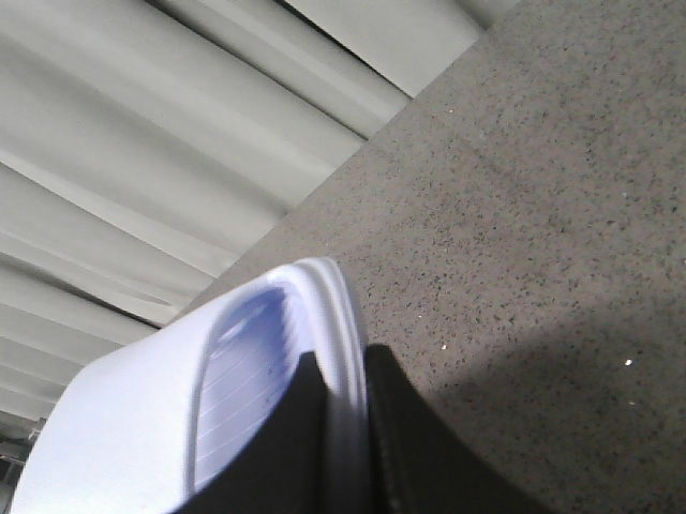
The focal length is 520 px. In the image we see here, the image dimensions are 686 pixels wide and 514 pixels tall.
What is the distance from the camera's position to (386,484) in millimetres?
69

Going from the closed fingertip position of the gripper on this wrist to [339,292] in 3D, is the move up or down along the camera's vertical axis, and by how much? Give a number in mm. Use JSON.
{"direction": "up", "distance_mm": 21}

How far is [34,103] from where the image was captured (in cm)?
60.3

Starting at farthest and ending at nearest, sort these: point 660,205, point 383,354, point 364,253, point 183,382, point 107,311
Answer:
1. point 107,311
2. point 364,253
3. point 660,205
4. point 183,382
5. point 383,354

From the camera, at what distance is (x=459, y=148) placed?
0.429 metres

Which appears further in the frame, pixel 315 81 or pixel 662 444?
pixel 315 81

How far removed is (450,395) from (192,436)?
0.200 metres

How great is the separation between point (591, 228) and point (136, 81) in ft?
1.671

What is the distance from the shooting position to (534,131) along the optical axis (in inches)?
14.23

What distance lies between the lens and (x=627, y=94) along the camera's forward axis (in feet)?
1.009

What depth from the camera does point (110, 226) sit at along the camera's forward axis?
2.512ft

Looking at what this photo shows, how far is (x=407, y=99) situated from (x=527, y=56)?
0.160m

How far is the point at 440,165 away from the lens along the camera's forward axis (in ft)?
1.448

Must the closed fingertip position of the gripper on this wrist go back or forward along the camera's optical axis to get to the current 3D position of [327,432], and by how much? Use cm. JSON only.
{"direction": "back", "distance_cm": 3.4}

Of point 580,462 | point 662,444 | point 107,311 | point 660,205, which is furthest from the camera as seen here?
point 107,311

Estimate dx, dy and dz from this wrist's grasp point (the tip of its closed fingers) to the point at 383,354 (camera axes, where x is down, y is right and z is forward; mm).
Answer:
(-9, 7, -7)

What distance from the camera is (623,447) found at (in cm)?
21.6

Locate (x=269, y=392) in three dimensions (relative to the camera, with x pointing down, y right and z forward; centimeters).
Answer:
(4.5, -2.4, 16.3)

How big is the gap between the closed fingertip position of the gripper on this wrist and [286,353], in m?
0.049

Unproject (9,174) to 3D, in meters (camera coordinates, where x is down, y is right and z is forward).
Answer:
(-0.095, -0.446, 0.700)

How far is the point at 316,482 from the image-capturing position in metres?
0.068

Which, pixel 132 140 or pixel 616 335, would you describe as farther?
pixel 132 140

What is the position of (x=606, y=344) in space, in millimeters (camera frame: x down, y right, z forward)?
(45, 120, 244)

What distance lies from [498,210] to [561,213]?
0.168 ft

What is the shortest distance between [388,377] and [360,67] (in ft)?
1.580

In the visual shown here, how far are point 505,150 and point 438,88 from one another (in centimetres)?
16.1

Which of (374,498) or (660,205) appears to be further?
(660,205)
